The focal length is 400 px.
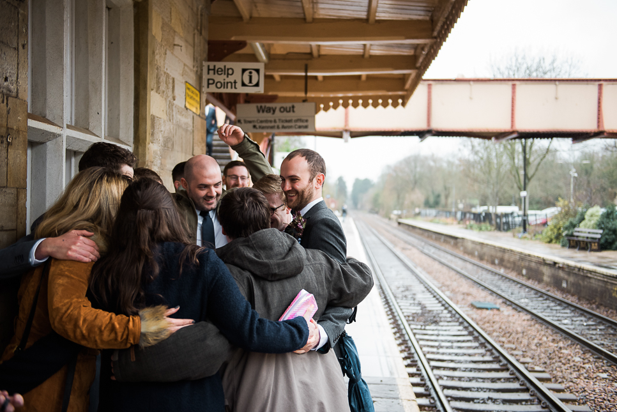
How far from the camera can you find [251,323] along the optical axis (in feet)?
5.06

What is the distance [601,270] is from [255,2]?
10.2 m

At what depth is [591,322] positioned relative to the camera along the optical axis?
8.14m

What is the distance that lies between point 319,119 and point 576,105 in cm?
810

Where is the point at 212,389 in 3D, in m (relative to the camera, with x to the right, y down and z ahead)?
(-0.38, 0.72, 1.58)

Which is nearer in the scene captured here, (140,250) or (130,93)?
(140,250)

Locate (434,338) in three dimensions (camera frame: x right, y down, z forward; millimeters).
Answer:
(2325, 2438, 7416)

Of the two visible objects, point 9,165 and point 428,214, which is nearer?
point 9,165

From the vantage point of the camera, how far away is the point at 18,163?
1937mm

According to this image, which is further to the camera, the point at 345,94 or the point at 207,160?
the point at 345,94

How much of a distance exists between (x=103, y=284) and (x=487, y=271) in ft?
49.0

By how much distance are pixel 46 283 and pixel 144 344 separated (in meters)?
0.48

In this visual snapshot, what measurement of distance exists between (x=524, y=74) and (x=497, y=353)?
26.0 meters

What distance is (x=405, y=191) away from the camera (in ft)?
200

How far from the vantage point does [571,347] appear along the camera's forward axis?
6.87 m

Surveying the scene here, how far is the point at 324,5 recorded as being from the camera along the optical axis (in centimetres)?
523

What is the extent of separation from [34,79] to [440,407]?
5086 millimetres

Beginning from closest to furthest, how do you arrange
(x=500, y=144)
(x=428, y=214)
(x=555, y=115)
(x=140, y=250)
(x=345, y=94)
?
(x=140, y=250) → (x=345, y=94) → (x=555, y=115) → (x=500, y=144) → (x=428, y=214)

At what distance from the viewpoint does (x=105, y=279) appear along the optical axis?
149 centimetres

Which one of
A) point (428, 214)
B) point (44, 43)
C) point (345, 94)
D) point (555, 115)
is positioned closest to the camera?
point (44, 43)

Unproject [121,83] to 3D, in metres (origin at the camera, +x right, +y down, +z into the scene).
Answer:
(-1.51, -0.99, 3.25)

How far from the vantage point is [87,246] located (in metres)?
1.53

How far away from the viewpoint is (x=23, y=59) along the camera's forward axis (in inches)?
77.3
